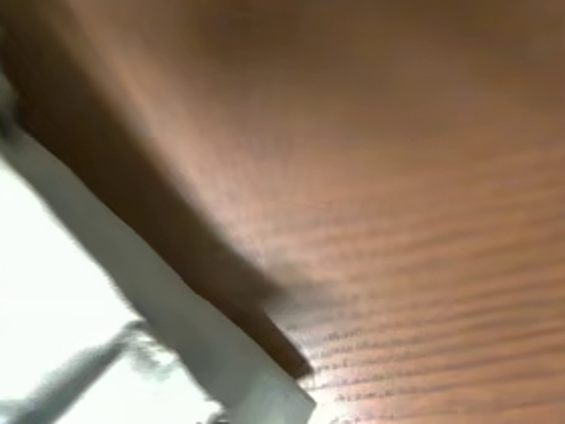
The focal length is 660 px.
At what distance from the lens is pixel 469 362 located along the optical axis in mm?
191

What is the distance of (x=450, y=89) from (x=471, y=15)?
0.061ft

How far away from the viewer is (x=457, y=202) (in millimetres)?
182

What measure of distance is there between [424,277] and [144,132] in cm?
8.6

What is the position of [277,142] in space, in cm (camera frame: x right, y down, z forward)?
(-0.2, -1.8, 17.5)

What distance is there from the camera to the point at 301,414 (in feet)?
0.614

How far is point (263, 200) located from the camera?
178 mm

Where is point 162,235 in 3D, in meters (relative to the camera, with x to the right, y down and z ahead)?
(-0.033, 0.006, 0.177)

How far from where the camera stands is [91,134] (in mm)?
170

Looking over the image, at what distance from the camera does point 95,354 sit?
0.135 metres

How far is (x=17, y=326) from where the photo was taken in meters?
0.133

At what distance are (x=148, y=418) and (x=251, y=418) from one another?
0.028 metres

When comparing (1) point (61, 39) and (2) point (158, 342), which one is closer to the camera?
(2) point (158, 342)

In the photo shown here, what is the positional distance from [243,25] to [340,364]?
0.096 m

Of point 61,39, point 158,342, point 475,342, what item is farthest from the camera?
point 475,342

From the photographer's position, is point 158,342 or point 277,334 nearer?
point 158,342

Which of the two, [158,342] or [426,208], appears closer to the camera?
[158,342]

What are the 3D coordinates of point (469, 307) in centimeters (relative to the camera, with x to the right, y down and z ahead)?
(5.1, 2.7, 18.8)

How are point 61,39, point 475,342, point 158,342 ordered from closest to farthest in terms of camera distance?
point 158,342
point 61,39
point 475,342

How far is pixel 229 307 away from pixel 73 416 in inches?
2.25

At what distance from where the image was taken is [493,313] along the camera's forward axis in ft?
0.620

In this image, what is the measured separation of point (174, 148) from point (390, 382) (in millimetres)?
90

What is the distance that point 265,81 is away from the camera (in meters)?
0.172
